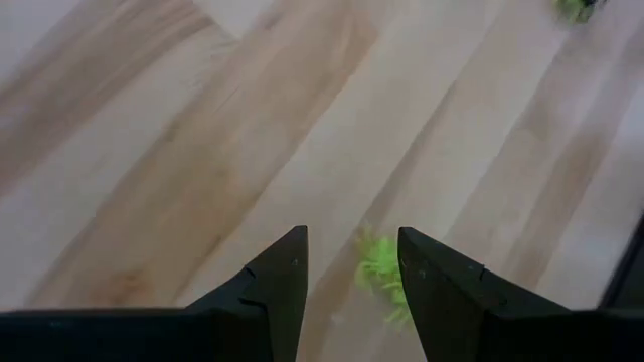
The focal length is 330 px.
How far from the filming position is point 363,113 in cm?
14.6

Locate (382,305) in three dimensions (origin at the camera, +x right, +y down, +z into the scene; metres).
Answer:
(0.028, 0.058, 0.156)

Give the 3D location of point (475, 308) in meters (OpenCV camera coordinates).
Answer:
(0.029, 0.024, 0.062)

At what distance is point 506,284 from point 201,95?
0.371 feet

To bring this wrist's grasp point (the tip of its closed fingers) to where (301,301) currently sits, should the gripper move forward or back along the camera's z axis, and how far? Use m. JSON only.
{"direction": "back", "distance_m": 0.022}

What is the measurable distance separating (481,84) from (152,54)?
0.501 feet

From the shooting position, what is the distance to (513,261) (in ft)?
0.614

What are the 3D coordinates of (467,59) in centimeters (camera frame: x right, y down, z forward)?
(7.2, -6.3, 16.4)

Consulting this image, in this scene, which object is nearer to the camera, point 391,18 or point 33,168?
point 33,168

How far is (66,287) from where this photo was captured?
0.110 m

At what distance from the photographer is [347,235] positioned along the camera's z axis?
0.147 m

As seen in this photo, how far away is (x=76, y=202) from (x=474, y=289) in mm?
123

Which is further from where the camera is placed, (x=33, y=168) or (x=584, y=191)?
(x=584, y=191)

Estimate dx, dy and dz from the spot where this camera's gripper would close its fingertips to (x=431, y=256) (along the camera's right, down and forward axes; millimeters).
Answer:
(16, -1, -28)

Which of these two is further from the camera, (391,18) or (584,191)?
(584,191)

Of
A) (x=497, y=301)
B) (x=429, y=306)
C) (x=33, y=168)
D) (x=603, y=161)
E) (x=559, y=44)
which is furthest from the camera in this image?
(x=603, y=161)

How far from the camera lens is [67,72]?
0.346 feet

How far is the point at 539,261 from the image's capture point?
0.195 m

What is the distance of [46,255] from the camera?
0.352ft

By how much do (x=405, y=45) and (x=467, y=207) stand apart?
0.088 metres

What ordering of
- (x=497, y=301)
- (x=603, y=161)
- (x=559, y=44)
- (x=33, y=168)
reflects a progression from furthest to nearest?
(x=603, y=161), (x=559, y=44), (x=33, y=168), (x=497, y=301)

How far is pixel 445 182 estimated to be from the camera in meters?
0.165

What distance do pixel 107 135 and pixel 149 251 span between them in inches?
1.72

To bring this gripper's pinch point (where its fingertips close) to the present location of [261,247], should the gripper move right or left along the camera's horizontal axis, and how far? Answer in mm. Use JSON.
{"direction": "left", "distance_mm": 36}

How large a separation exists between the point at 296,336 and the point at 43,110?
0.107 meters

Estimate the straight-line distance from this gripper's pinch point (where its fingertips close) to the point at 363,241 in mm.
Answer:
42

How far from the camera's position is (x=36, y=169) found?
4.12 inches
